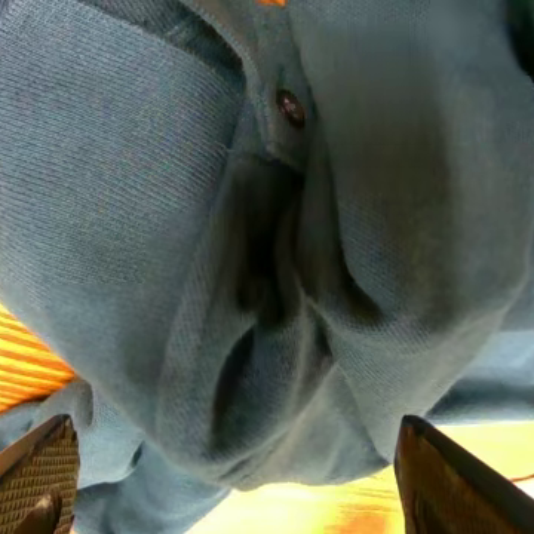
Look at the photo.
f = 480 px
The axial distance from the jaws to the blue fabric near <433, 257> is 4 cm.
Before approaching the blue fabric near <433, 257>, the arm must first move 5 cm right and 2 cm up.
